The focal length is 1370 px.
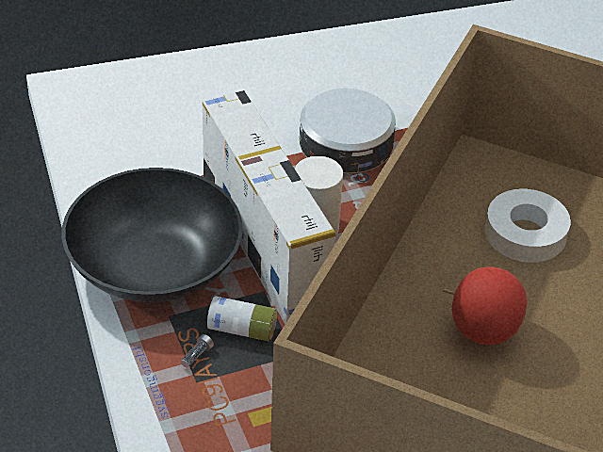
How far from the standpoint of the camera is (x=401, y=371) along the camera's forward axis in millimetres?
1047

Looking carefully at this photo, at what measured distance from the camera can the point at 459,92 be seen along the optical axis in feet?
3.869

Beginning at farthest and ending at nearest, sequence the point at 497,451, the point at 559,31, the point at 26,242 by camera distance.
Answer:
the point at 26,242 → the point at 559,31 → the point at 497,451

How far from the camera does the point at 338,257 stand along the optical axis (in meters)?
0.972

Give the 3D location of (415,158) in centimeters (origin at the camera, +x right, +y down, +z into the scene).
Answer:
(9.2, -5.4, 110.3)

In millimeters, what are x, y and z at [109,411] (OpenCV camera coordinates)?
(-144, 140, 1028)

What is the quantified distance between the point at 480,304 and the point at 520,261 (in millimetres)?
120

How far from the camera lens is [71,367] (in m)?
1.920

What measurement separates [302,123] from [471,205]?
165 millimetres

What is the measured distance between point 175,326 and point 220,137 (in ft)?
0.519

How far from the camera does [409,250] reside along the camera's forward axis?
1.140 metres

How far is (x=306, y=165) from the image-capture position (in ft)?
3.676

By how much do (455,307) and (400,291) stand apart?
7.1cm

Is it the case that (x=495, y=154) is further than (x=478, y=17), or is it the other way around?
(x=478, y=17)

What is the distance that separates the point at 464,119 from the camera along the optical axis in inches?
48.67

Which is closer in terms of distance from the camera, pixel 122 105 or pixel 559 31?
pixel 122 105

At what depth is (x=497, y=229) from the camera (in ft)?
3.722
